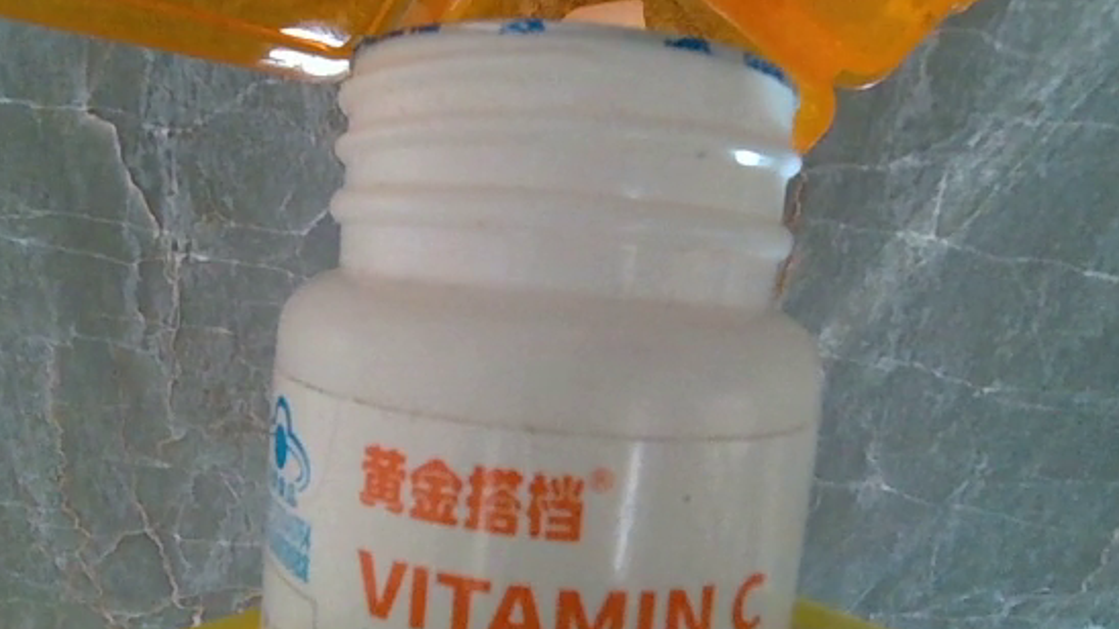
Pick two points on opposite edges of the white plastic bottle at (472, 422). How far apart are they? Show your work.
Real size ≈ 4.0 cm
Endpoints: (276, 413), (813, 438)
Apparent size = sqrt((813 - 276)^2 + (438 - 413)^2) = 538 px
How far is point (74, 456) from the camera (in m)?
0.142
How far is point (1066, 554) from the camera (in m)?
0.122
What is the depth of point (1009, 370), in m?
0.110
